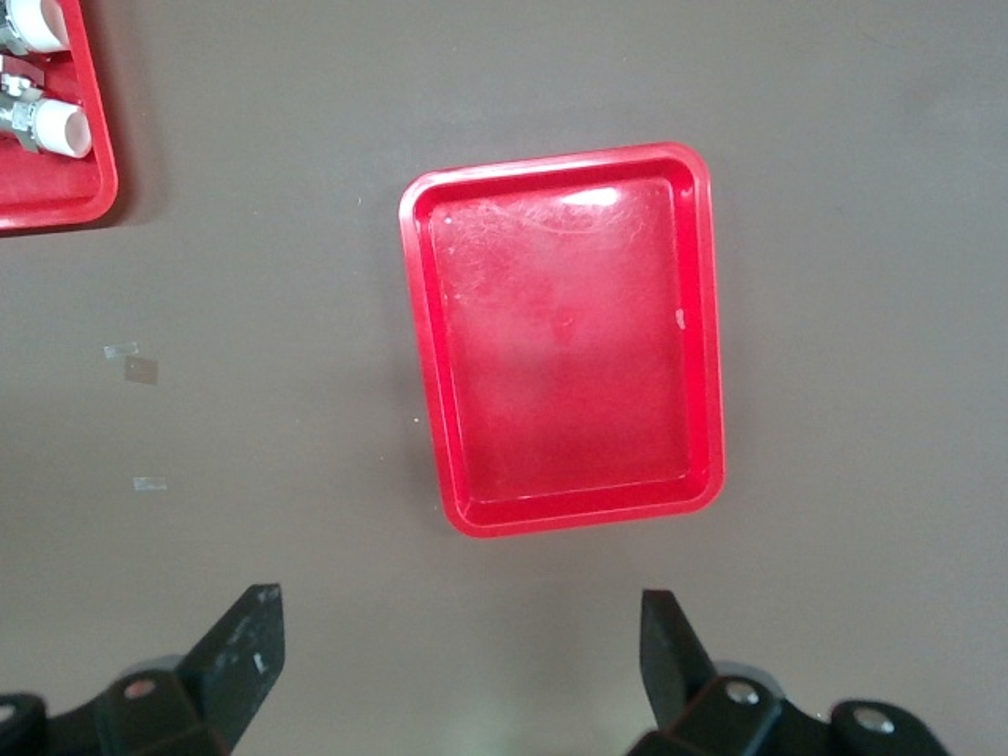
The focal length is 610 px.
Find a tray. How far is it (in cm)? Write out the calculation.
Pixel: (561, 271)
Edge pixels: (549, 158), (596, 524)
Size in pixels = √((596 − 549)² + (524 − 158)²) = 369 px
Real size ≈ 33.0 cm
Depth = focal length × real size / size in pixels = 610 × 33.0 / 369 = 54.6 cm
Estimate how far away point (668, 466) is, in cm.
58.8
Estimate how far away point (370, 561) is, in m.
0.61
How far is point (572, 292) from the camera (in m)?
0.55
